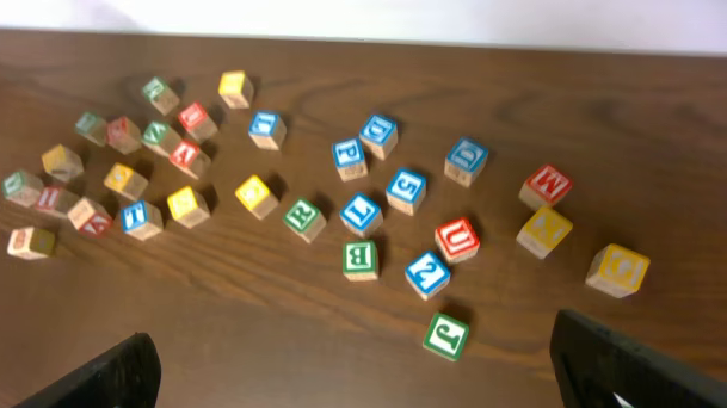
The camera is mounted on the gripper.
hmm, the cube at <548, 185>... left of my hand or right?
right
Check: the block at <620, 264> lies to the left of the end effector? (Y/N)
N
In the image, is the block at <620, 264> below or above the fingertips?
above
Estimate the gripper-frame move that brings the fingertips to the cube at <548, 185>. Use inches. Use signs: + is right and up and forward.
(7.3, -2.0, 10.2)
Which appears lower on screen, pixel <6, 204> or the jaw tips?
the jaw tips
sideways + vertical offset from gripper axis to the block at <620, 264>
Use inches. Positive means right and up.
(8.9, -3.8)
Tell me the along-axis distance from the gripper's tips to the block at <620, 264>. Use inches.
7.8
